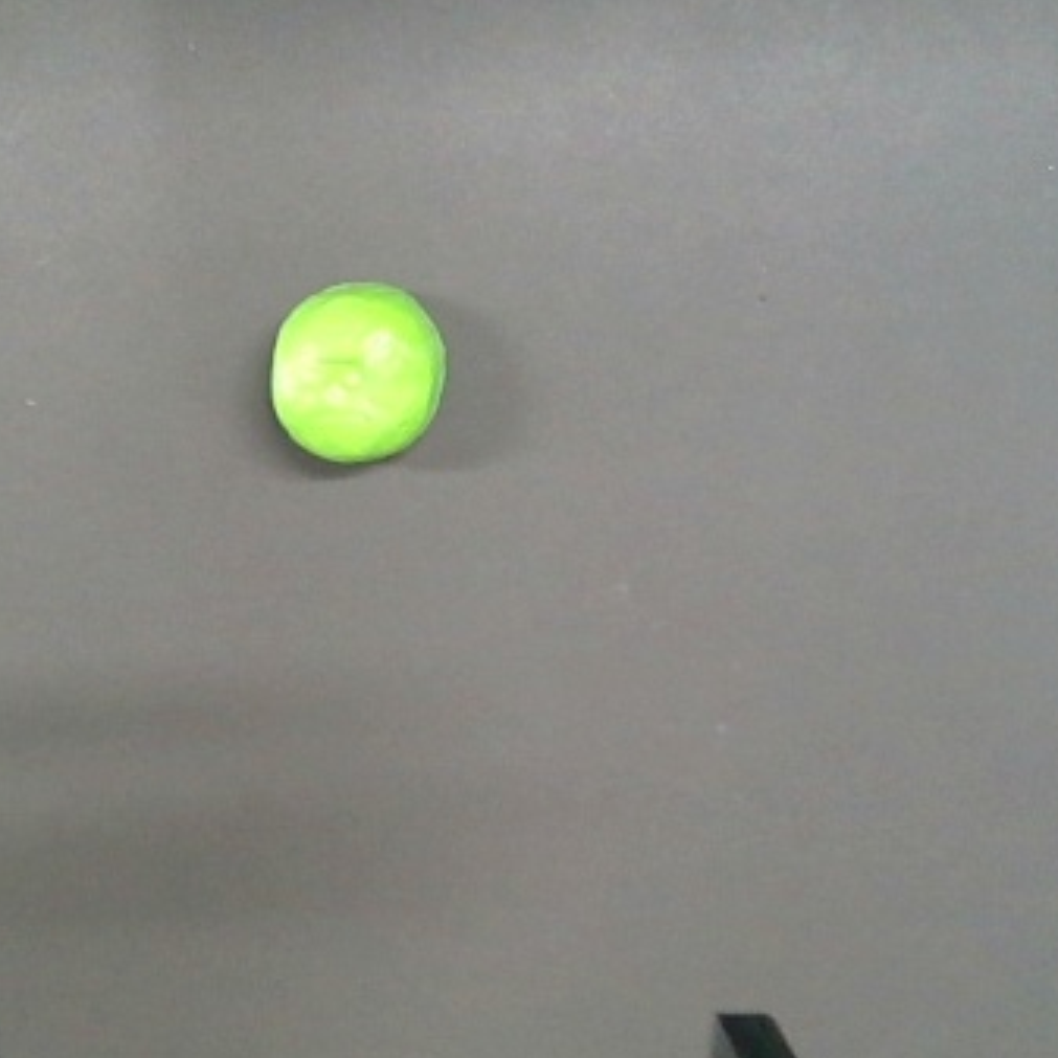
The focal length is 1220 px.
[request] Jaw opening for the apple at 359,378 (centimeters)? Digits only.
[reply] 7.1
